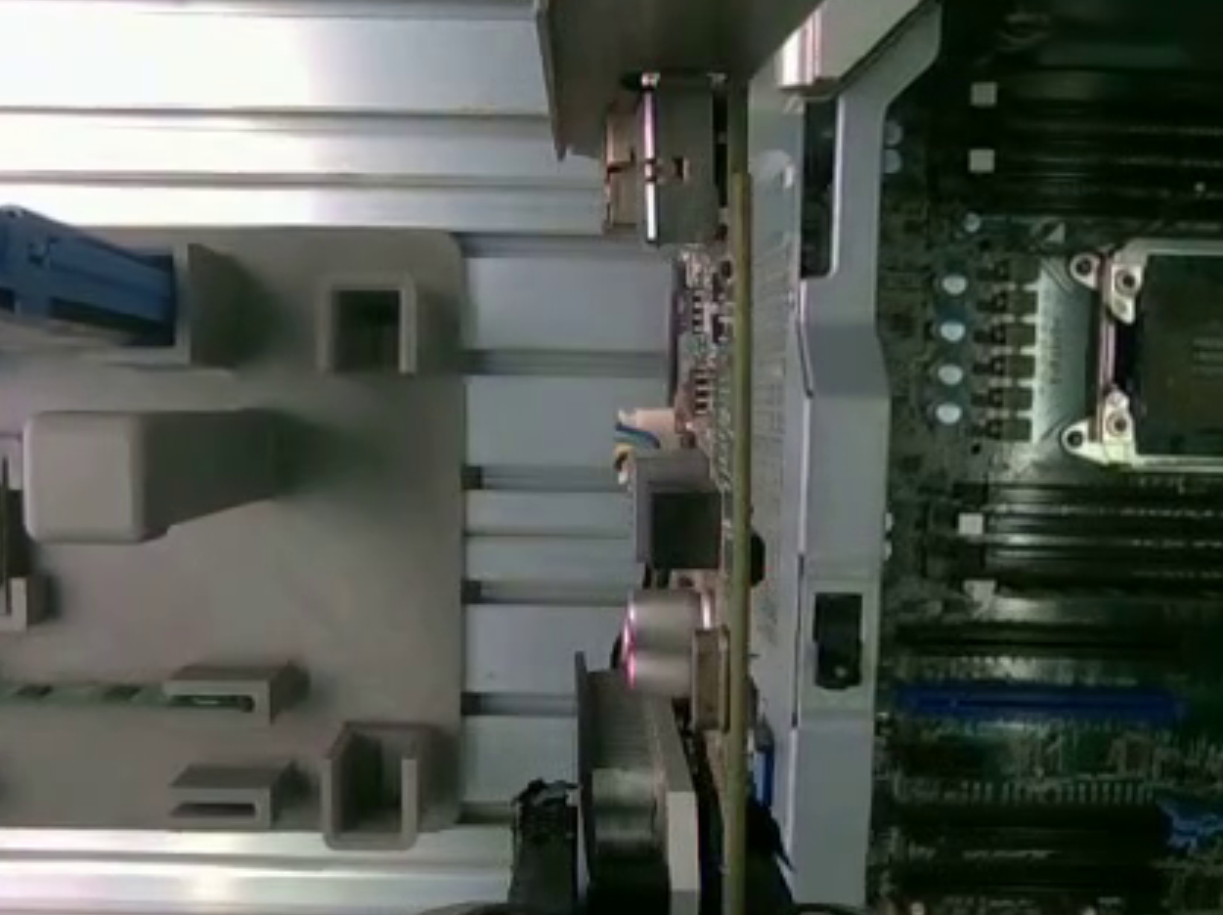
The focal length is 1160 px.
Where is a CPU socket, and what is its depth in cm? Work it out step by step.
Pixel: (1218, 347)
Edge pixels: (1210, 472), (1218, 240)
Span in the image = √((1218 − 1210)² + (472 − 240)²) = 232 px
Real span ≈ 7.5 cm
Depth = focal length × real span / span in the image = 1160 × 7.5 / 232 = 37.5 cm
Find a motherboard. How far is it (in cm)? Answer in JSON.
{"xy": [1206, 696], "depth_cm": 38.5}
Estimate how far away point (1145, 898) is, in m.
0.39
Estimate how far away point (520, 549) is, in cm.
40.1
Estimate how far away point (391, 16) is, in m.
0.39
